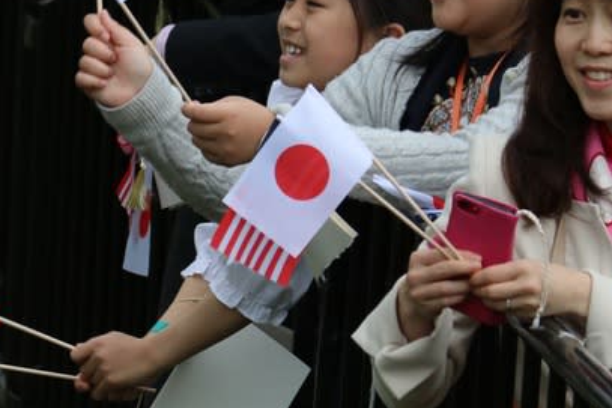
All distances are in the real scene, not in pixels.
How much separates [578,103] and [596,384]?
1.09 meters

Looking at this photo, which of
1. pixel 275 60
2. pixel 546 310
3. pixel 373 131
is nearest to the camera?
pixel 546 310

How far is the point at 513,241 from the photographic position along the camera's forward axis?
5.34m

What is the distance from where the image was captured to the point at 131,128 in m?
6.89

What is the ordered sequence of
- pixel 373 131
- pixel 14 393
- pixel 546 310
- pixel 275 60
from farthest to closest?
pixel 14 393 > pixel 275 60 > pixel 373 131 > pixel 546 310

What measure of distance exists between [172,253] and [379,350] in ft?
6.37

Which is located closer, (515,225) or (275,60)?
(515,225)

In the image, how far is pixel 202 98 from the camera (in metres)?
7.82

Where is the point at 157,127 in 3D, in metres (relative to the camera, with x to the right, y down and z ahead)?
(-0.25, -0.13, 6.87)

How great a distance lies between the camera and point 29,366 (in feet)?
29.5

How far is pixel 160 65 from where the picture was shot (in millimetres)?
6937

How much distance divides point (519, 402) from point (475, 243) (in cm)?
22

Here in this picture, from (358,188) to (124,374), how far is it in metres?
1.22

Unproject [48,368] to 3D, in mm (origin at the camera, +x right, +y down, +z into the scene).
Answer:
(-548, 349, 8765)

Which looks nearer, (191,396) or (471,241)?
(471,241)

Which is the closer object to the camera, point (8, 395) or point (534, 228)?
point (534, 228)

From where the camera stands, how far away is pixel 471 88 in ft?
21.4

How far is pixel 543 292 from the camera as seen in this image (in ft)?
17.2

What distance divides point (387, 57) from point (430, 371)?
1.30 metres

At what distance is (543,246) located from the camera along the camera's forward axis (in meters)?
5.65

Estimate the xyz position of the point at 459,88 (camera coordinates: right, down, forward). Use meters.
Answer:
(0.24, -0.18, 6.56)

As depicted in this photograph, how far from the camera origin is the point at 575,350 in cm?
498

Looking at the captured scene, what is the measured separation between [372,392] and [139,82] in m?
1.04
